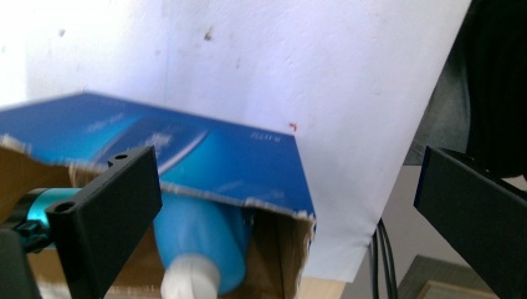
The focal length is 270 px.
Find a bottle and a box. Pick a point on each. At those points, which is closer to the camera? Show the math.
Bottle: at (201, 227), depth ≈ 17.7 cm
Box: at (229, 163), depth ≈ 21.3 cm
Compare the depths: 17.7 < 21.3
Answer: bottle
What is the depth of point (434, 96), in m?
0.42
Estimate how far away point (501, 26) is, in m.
0.35
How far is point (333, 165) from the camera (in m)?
0.34
